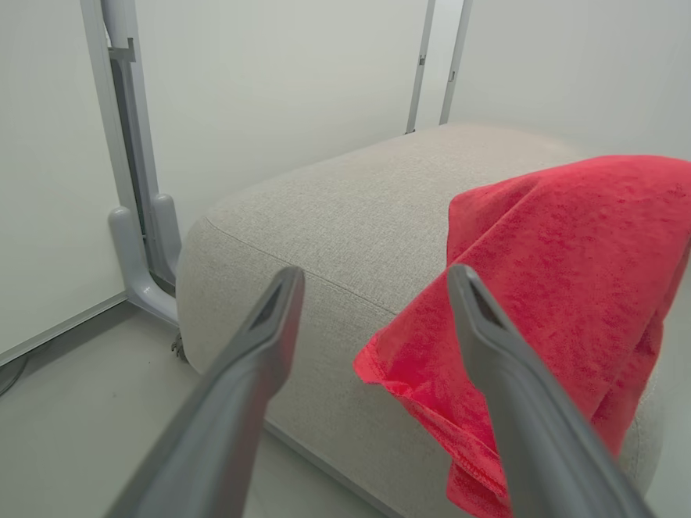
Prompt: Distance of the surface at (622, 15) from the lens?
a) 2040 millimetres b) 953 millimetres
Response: b

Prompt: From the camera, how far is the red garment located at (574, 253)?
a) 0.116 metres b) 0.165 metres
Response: b

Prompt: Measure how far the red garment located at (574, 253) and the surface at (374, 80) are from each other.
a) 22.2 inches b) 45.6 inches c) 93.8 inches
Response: b

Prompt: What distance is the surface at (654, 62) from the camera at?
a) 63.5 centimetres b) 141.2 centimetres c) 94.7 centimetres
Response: c

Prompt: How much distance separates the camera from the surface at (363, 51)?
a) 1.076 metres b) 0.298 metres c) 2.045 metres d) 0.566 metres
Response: a

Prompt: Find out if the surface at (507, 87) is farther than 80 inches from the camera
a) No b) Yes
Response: a

